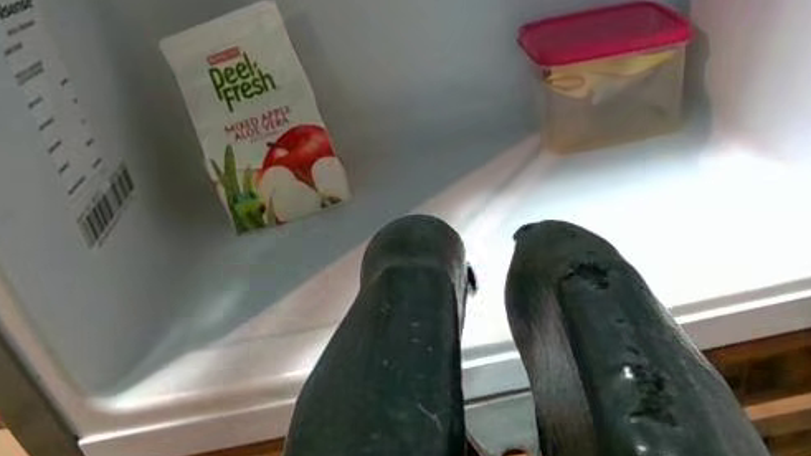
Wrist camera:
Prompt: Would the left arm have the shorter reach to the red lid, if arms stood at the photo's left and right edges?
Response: No.

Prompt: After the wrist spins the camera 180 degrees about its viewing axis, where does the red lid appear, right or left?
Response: Left.

